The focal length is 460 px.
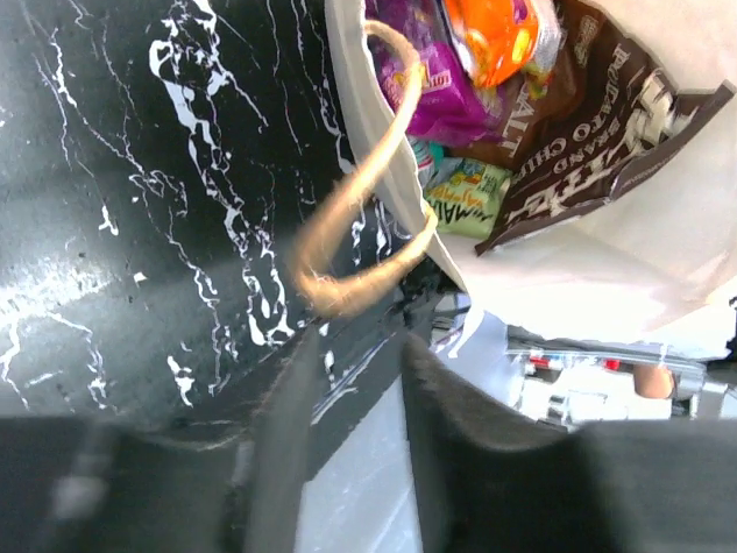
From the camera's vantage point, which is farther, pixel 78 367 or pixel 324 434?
pixel 324 434

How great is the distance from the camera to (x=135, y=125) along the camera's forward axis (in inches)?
9.59

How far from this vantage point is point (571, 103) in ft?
1.184

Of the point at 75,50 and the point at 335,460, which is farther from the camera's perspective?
the point at 335,460

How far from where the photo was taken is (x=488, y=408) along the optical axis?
0.273 feet

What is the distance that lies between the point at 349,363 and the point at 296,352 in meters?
0.304

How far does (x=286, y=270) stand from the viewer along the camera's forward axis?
1.145 feet

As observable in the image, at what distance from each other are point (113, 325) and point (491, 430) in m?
0.233

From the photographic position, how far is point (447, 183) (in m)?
0.417

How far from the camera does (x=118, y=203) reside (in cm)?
23.9

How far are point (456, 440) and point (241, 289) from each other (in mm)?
261

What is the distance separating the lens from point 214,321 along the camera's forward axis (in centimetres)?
29.7

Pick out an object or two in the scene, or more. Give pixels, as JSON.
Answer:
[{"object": "bag handle", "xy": [331, 297]}]

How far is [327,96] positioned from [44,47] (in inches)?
8.24

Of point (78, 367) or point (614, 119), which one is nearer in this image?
point (78, 367)

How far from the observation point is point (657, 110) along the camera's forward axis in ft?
1.028

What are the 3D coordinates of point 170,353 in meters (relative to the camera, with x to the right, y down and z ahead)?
(-0.119, 0.046, 0.271)

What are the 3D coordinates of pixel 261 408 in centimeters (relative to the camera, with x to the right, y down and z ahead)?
(-2.0, 2.5, 8.5)
